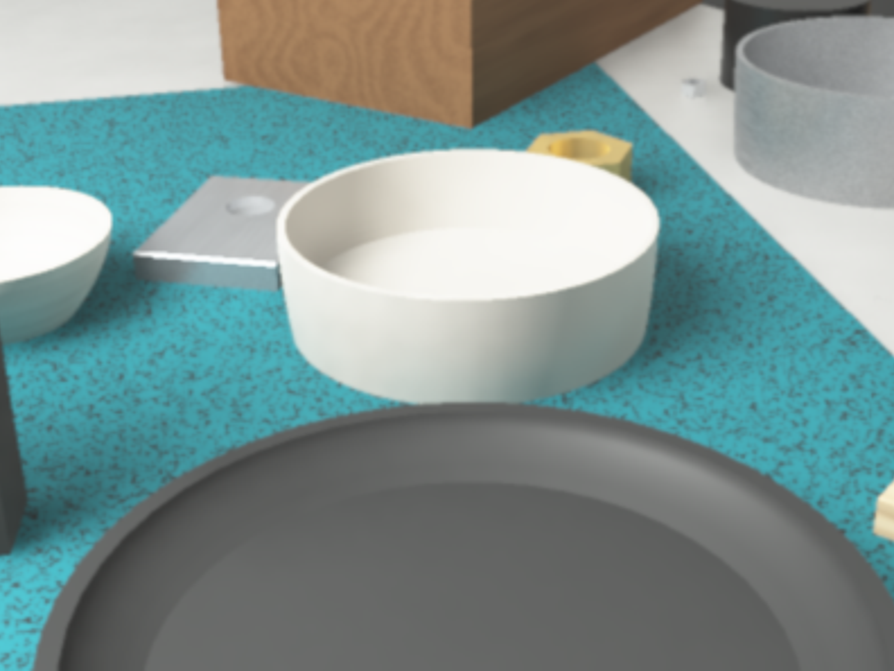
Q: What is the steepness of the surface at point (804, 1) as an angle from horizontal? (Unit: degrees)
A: 1
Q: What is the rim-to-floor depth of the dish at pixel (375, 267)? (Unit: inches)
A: 1.0
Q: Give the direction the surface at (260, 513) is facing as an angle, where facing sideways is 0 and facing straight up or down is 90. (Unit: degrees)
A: 62
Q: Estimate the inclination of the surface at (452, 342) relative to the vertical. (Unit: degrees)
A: 3
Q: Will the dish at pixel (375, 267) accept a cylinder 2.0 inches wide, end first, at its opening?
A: Yes
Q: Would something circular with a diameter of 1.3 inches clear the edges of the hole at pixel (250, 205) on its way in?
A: No
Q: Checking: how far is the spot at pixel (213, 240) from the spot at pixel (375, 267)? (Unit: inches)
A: 2.1
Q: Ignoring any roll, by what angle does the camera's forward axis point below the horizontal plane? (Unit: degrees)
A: 28
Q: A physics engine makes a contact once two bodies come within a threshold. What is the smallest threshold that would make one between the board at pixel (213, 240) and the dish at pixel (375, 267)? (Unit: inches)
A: 0.3
